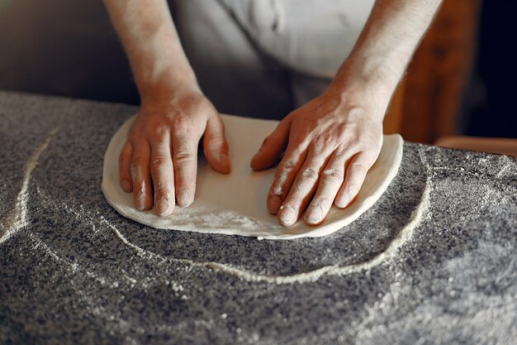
Judging by depth only, is the flattened dough located at (x=244, y=189) nearer to the viewer than pixel (x=343, y=289)? Write 1 for yes and 0 for no.
Answer: 0
Measure how far the flattened dough located at (x=244, y=189) and pixel (x=431, y=179) are from each other. In mm, please.
Answer: about 204 millimetres
Pixel (x=454, y=185) is how far from pixel (x=293, y=276)? In mm, please.
Answer: about 218 millimetres
what depth is pixel (x=454, y=185) at
In mm, please.
Answer: about 913 millimetres
